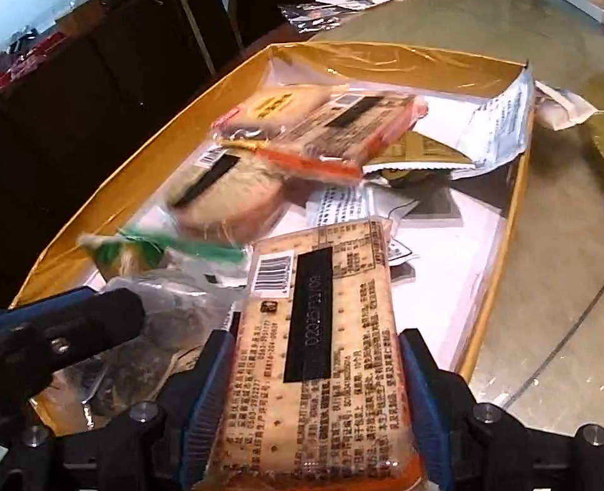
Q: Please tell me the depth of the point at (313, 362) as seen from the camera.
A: Its depth is about 11.1cm.
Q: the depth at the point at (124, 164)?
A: 23.3cm from the camera.
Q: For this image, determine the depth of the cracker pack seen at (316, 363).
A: Approximately 11.1cm.
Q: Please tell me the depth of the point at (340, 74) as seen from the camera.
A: Roughly 30.0cm from the viewpoint.
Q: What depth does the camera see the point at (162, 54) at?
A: It's roughly 112.9cm from the lens.
